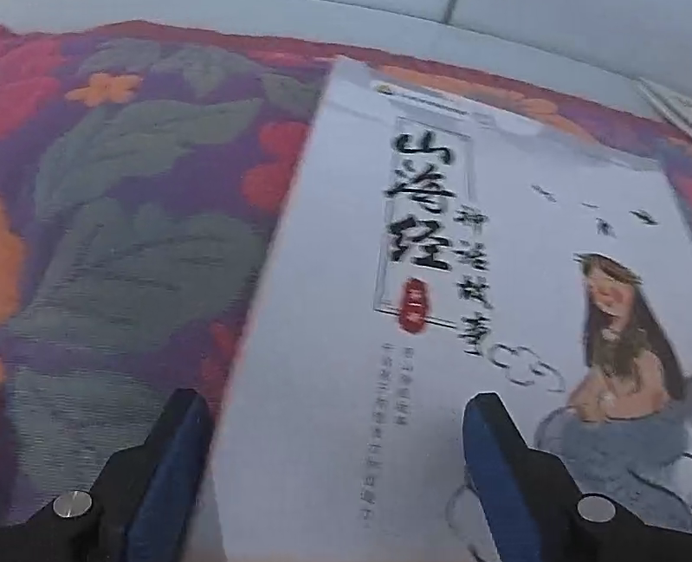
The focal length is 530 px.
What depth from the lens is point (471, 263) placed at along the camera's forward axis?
0.528 feet

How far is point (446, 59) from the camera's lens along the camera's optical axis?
28.1 cm

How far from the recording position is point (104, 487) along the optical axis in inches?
3.06

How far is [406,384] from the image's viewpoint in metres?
0.130

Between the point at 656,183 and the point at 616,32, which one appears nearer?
the point at 656,183

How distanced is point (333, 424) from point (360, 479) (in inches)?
0.56

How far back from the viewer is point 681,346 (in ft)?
0.515

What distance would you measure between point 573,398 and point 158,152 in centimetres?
14.9

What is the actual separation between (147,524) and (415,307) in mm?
93

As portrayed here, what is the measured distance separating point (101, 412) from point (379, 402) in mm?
66

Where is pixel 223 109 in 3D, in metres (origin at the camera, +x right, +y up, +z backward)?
(-0.046, 0.065, -0.191)

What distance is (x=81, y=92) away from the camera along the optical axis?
17.9cm

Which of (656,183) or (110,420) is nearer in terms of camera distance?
(110,420)

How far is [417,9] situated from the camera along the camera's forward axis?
0.322 metres

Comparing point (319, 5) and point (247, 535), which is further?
point (319, 5)

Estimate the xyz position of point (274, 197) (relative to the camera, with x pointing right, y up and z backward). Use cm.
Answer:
(-2.3, 2.6, -16.6)

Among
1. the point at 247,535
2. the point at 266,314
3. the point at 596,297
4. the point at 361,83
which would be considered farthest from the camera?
the point at 361,83

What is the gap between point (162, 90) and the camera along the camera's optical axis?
19.1cm

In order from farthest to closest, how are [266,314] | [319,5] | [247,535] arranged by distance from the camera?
[319,5]
[266,314]
[247,535]

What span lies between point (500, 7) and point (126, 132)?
0.274 metres

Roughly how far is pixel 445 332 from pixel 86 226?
0.347 ft

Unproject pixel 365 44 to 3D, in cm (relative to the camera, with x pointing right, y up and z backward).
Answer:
(1.1, 12.8, -27.0)

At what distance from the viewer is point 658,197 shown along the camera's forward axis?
8.18 inches
